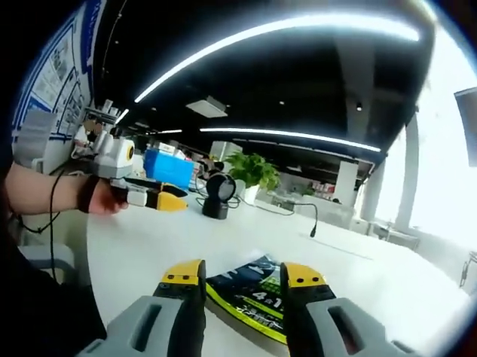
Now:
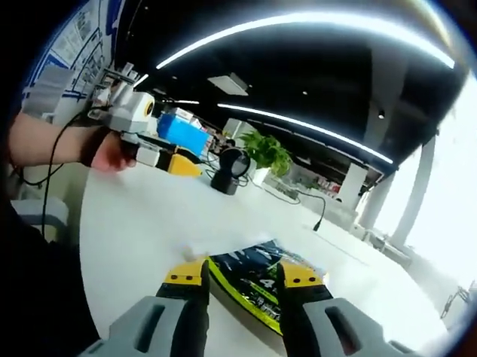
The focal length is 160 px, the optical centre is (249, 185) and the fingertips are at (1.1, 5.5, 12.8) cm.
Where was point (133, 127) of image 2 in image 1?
[119, 173]
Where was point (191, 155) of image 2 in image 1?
[176, 190]
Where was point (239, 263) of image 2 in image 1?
[232, 281]
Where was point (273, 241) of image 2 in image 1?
[265, 256]
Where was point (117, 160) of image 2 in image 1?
[111, 203]
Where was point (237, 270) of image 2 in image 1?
[230, 288]
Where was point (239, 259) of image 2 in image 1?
[232, 278]
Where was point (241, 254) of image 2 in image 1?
[234, 273]
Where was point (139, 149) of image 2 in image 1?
[128, 193]
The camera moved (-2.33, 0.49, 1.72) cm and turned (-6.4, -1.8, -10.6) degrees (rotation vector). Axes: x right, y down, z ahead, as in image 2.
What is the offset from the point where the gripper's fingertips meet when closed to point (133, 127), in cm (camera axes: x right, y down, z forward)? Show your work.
Same point in image 1: (119, 173)
Lens distortion: too large to triangulate
Depth by eye ≈ 17.6 cm
Right of the camera ≈ -17.0 cm
Down from the camera ≈ -8.5 cm
Offset = (right, down, depth) - fingertips = (-17.0, -8.5, 17.6) - (1.1, 5.5, 12.8) = (-18.1, -14.0, 4.8) cm
Would the fingertips close on that exact spot? no
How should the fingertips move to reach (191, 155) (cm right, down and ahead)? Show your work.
Same point in image 1: (176, 190)
Lens distortion: small
Without the rotation = (176, 190) rotated by (6.4, 1.8, 10.6) degrees = (183, 159)
Shift in x = 183 - 191 = -8 px, too small to triangulate
Depth by eye ≈ 27.3 cm
Right of the camera ≈ -10.6 cm
Down from the camera ≈ -5.5 cm
Offset = (right, down, depth) - fingertips = (-10.6, -5.5, 27.3) - (1.1, 5.5, 12.8) = (-11.7, -11.0, 14.5) cm
Would the fingertips close on that exact spot? no
